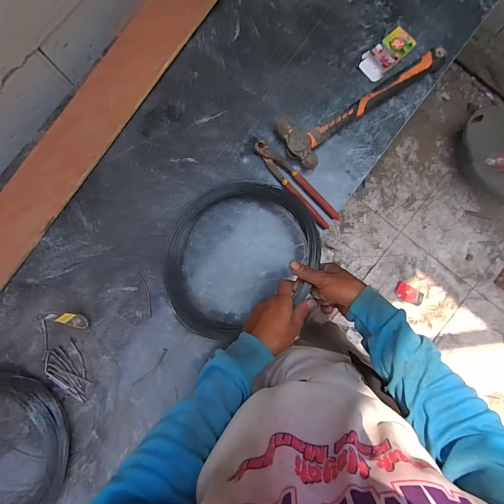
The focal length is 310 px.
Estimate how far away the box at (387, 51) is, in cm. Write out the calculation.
Endpoints: (363, 74), (408, 33)
Real span: about 12.6 cm
Span in pixels = sqrt((408 - 363)^2 + (74 - 33)^2) = 61 px
Depth = focal length * real span / span in pixels = 310 * 12.6 / 61 = 64.0 cm
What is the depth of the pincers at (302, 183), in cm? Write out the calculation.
Endpoints: (258, 139), (333, 219)
Real span: about 22.1 cm
Span in pixels = sqrt((333 - 258)^2 + (219 - 139)^2) = 110 px
Depth = focal length * real span / span in pixels = 310 * 22.1 / 110 = 62.3 cm
